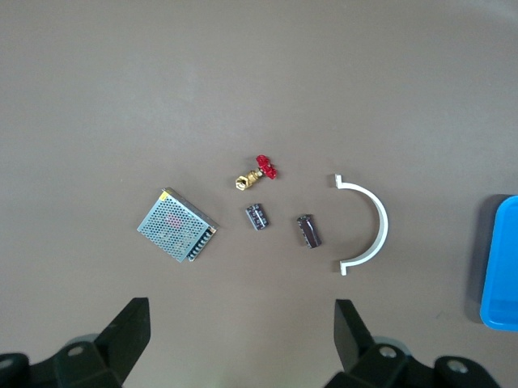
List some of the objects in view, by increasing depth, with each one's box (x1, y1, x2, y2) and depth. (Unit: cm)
- brass valve with red handle: [236, 155, 277, 191]; 57.2 cm
- white curved plastic handle: [335, 174, 388, 276]; 60.0 cm
- black cylindrical capacitor: [297, 214, 321, 248]; 60.4 cm
- silver metal power supply: [138, 188, 219, 262]; 60.9 cm
- blue plastic tray: [481, 196, 518, 331]; 62.4 cm

